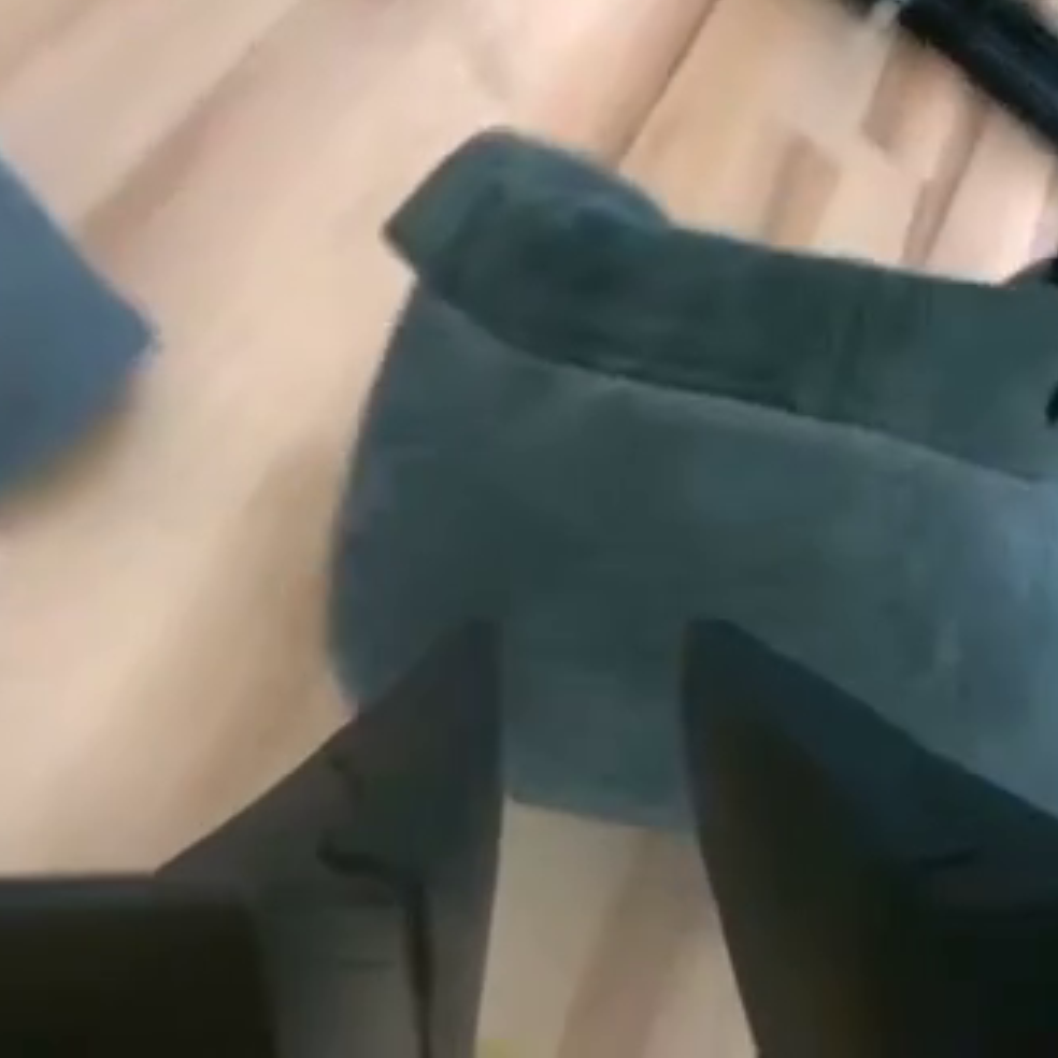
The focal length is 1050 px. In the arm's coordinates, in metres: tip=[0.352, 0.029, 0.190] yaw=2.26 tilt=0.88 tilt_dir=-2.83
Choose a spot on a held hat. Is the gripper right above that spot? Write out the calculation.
Held hat: at (737, 543)
Spot straight below the gripper: (231, 850)
Error right in the image ≈ 0.047 m
Error up in the image ≈ 0.035 m
Image right, in the arm's axes = (cos(yaw), sin(yaw)) = (cos(2.26), sin(2.26)) = (-0.636, 0.772)
Image up, in the arm's axes = (-sin(yaw), cos(yaw)) = (-0.772, -0.636)
Move = error right × image right + error up × image up = 0.047 × (-0.636, 0.772) + 0.035 × (-0.772, -0.636) = (-0.057, 0.014) m
New position = tip + move = (0.352, 0.029) + (-0.057, 0.014) = (0.295, 0.043) m
Distance to move = √((-0.057)² + 0.014²) = 0.059 m
Lined up (within 0.02 m)? 0.059 ≥ 0.02, so no
